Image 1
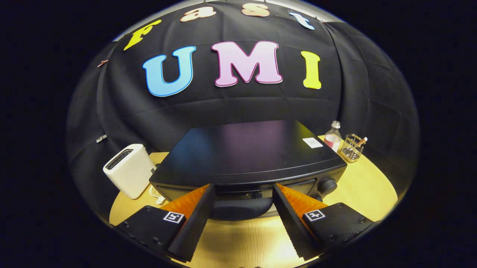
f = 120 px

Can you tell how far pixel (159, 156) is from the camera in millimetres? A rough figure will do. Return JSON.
{"answer_mm": 590}
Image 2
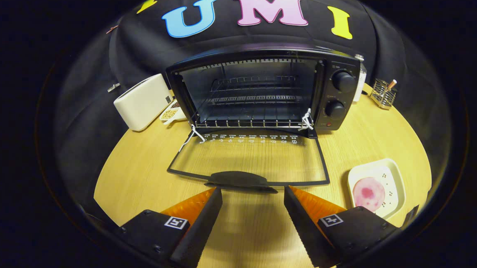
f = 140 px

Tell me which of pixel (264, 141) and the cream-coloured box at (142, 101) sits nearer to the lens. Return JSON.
{"answer": "pixel (264, 141)"}
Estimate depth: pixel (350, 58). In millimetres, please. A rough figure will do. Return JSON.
{"answer_mm": 117}
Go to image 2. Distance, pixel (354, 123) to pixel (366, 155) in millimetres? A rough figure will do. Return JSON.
{"answer_mm": 120}
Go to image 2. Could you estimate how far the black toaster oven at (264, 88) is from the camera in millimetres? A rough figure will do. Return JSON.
{"answer_mm": 353}
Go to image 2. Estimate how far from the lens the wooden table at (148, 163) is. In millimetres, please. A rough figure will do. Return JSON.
{"answer_mm": 286}
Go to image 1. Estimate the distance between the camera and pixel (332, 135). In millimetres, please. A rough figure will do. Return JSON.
{"answer_mm": 324}
